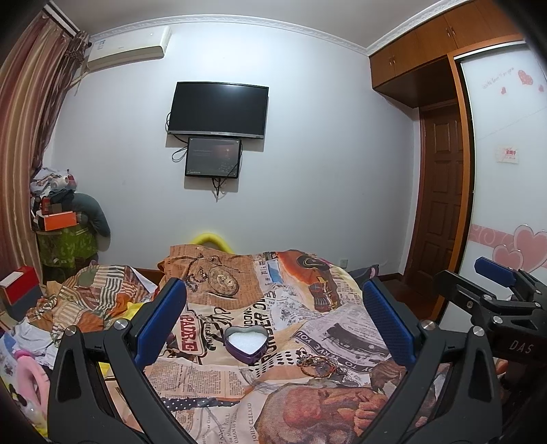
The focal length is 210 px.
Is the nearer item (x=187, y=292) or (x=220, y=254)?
(x=187, y=292)

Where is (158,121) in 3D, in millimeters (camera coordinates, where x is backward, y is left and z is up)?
(-1327, 908, 769)

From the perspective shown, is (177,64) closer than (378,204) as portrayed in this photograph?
Yes

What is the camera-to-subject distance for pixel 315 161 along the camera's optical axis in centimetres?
167.1

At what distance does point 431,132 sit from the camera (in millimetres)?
1635

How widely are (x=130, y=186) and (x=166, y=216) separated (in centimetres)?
40.1

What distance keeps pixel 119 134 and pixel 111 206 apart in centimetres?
59.8

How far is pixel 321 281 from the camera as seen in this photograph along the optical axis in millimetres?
835

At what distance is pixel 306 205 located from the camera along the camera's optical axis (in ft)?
5.637

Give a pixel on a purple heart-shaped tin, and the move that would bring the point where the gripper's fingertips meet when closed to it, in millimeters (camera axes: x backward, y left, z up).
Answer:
(245, 345), offset (-267, 63, -239)

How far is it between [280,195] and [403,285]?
1701mm

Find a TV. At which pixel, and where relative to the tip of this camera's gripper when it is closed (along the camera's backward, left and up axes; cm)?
(219, 109), offset (-122.9, 40.6, 84.9)

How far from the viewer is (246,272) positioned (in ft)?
2.961

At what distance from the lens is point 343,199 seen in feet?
5.878

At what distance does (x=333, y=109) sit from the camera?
162.7 cm

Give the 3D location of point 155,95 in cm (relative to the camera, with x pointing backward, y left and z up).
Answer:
(-127.2, 96.3, 100.4)

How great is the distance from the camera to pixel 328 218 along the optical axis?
5.873ft

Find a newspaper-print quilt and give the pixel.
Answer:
(239, 403)

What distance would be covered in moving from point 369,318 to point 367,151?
1684mm

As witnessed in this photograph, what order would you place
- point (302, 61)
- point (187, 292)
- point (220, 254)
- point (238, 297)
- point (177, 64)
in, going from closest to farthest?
point (187, 292) → point (238, 297) → point (220, 254) → point (177, 64) → point (302, 61)
